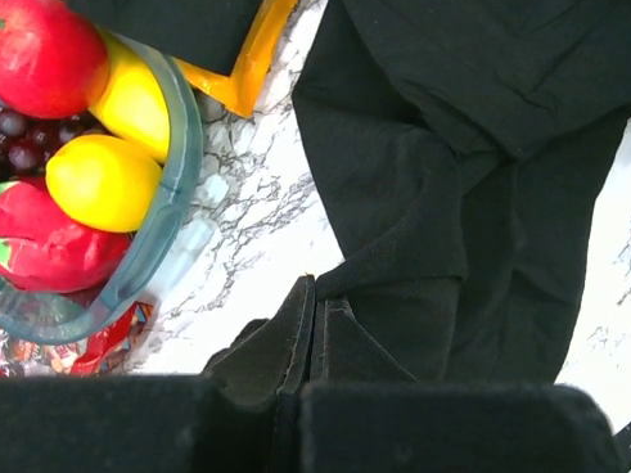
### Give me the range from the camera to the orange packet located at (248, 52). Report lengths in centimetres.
34.5 centimetres.

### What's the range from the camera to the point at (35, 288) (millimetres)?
389 millimetres.

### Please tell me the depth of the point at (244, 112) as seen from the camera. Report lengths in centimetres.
36.5 centimetres.

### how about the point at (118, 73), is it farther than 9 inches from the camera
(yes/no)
Yes.

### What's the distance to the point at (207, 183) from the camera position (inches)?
16.4 inches.

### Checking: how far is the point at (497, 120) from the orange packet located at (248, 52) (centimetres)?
17.3 centimetres.

